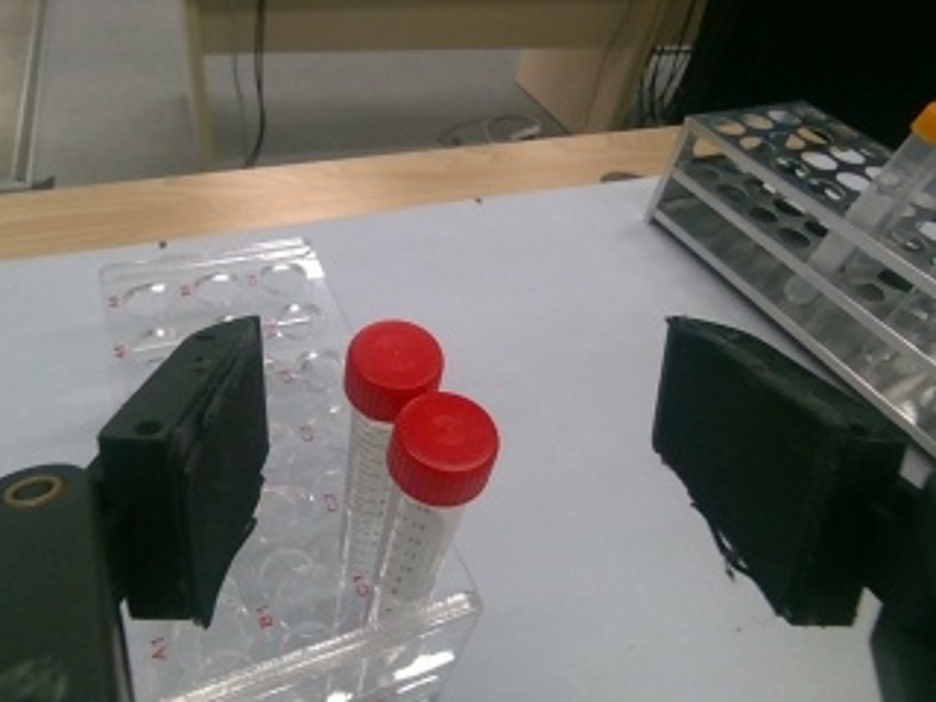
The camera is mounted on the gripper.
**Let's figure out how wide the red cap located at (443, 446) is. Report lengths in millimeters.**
~20 millimeters

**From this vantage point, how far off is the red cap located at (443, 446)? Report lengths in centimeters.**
~12.1 centimeters

